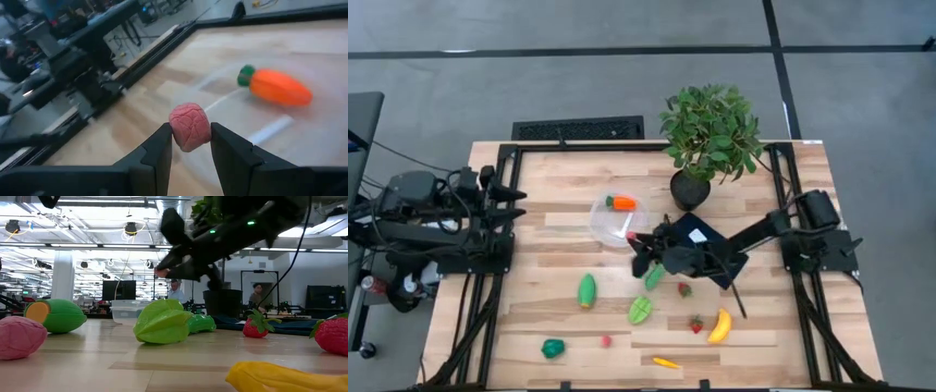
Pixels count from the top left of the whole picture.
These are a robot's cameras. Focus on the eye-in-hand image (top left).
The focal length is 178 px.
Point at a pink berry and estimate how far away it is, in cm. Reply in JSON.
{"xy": [189, 125], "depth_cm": 9.6}
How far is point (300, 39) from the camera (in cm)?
30.9
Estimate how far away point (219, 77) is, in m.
0.34
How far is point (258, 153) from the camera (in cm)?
6.7
